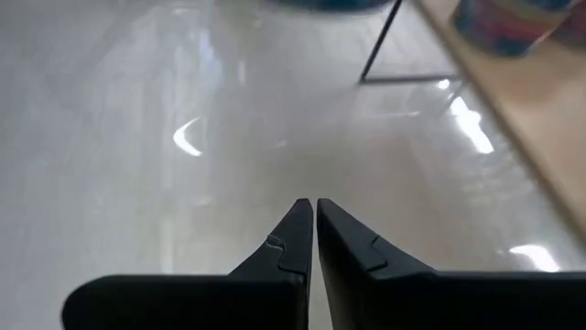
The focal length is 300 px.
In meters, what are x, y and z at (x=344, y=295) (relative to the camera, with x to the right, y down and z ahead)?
(0.012, 0.032, 0.072)

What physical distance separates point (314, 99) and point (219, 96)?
0.417 ft

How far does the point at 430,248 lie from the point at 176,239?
0.265 m

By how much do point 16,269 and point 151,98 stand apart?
0.709 ft

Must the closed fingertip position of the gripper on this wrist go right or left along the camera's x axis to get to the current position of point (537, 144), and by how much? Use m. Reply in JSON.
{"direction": "right", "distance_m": 0.167}

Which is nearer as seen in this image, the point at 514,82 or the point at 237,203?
the point at 514,82

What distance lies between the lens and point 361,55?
18.59 inches

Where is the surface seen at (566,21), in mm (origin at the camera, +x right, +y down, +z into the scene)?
(256, -135, 278)

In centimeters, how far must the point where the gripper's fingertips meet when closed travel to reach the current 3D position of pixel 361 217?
23.0

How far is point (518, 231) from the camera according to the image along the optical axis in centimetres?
34.7

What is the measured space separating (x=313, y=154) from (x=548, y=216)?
0.990ft

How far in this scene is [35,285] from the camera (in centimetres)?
24.8

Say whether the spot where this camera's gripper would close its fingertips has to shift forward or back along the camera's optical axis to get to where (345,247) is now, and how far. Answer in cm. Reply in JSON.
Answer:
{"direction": "back", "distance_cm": 4.0}

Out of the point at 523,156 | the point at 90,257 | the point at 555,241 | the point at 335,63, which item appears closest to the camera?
the point at 523,156

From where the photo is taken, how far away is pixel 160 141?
13.28 inches

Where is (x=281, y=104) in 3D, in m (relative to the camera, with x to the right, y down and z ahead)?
(-0.017, -0.080, 0.392)

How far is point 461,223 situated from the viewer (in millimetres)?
341

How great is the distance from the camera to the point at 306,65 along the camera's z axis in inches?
17.33

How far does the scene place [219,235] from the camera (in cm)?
29.3

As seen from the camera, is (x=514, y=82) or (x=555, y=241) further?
(x=555, y=241)

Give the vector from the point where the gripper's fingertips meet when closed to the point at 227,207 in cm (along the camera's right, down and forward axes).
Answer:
(-8.0, 2.6, 20.0)

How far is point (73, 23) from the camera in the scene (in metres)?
0.415

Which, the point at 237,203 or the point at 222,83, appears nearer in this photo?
the point at 237,203

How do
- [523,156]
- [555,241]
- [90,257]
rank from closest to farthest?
[523,156] < [90,257] < [555,241]

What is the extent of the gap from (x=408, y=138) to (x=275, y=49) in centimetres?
23.5

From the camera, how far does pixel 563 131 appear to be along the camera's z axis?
0.225 metres
